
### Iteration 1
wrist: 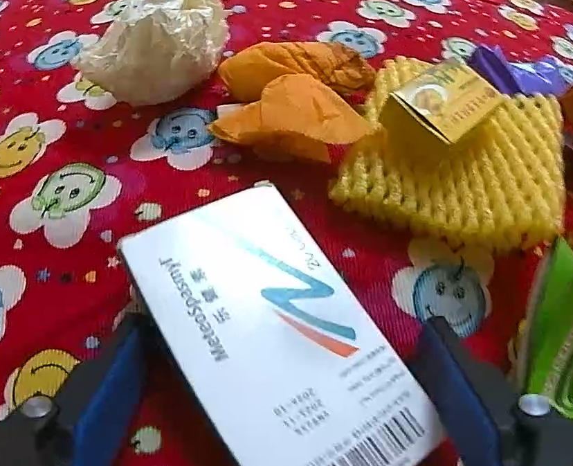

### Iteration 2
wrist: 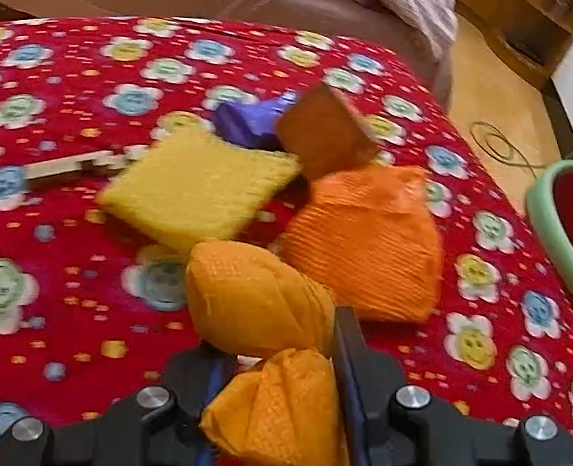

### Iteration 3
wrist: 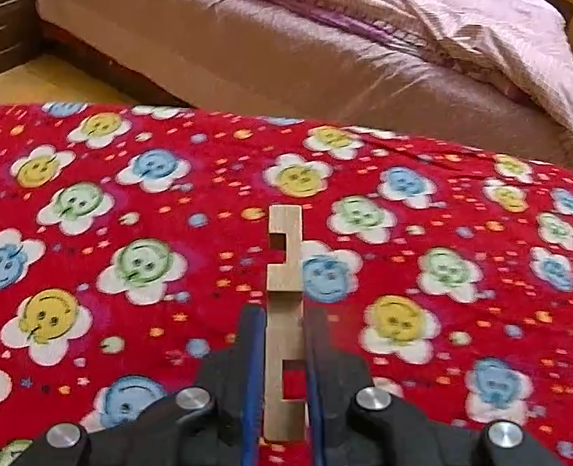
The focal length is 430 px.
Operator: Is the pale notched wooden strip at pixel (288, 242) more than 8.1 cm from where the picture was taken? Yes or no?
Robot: yes
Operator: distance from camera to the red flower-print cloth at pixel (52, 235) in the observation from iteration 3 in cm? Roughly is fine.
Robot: about 19 cm
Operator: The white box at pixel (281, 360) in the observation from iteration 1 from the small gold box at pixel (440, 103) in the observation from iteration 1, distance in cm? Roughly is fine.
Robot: about 9 cm
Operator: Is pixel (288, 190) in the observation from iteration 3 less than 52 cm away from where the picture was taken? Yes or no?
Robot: yes
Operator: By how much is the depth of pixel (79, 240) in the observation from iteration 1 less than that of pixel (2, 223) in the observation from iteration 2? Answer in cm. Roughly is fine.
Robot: 6 cm
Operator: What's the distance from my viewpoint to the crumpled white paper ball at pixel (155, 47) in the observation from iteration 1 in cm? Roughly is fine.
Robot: about 14 cm
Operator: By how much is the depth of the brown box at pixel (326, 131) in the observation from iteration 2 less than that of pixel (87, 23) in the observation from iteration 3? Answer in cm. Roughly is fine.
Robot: 93 cm
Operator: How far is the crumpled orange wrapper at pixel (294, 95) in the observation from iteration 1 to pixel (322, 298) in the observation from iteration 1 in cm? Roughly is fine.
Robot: about 7 cm
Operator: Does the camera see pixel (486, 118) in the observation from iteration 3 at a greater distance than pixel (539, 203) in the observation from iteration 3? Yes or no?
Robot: yes
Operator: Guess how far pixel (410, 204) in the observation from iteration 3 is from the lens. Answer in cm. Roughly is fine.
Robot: about 26 cm
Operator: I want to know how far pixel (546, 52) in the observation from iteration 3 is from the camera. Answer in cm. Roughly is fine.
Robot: about 68 cm
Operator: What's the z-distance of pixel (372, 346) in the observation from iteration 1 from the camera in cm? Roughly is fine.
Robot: about 10 cm
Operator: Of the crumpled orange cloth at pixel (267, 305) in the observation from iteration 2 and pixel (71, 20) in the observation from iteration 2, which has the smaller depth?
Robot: the crumpled orange cloth at pixel (267, 305) in the observation from iteration 2
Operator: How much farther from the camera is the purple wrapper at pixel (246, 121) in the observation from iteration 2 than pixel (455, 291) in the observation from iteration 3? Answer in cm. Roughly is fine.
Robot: 4 cm
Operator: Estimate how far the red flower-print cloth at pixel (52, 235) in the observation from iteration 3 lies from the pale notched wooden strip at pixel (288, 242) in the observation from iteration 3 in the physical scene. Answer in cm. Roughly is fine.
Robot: about 13 cm
